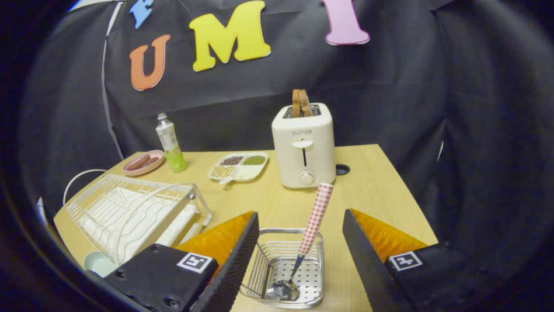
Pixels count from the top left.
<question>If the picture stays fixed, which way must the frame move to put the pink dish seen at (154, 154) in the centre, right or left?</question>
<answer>left</answer>
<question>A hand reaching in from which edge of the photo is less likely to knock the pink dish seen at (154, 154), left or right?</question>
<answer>right</answer>
